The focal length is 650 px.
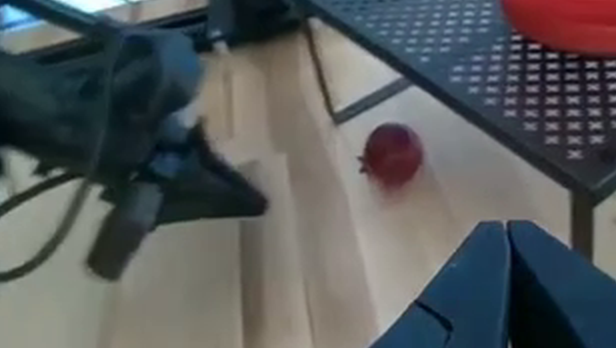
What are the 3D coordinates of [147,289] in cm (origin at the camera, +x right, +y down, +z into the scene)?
(-11.3, 8.3, 51.8)

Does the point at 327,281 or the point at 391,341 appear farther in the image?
the point at 327,281

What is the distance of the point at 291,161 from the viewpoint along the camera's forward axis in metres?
0.585

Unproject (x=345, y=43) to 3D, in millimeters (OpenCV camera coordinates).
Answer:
(42, -143, 712)

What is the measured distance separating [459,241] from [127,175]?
22.4 cm

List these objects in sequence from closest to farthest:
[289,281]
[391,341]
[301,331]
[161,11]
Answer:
1. [391,341]
2. [301,331]
3. [289,281]
4. [161,11]

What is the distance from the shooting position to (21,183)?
661mm

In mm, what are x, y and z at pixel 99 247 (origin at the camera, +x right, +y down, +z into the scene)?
(-112, 40, 398)

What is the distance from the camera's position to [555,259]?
0.278 ft

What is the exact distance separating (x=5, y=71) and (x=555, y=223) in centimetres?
36.4

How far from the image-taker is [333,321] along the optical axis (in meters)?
0.447

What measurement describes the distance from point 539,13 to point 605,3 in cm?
4.1

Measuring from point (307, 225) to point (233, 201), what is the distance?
68 mm

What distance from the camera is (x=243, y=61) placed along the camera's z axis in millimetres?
736

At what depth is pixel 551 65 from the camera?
0.362 meters

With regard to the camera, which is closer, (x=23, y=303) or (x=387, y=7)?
(x=387, y=7)

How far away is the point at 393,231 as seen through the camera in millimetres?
490

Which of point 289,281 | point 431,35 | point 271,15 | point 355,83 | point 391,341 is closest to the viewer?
point 391,341

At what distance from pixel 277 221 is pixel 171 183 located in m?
0.109

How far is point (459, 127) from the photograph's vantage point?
557 mm

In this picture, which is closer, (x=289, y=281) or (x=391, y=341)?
(x=391, y=341)

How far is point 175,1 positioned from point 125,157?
1.685 ft

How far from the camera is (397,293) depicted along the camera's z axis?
1.466 ft
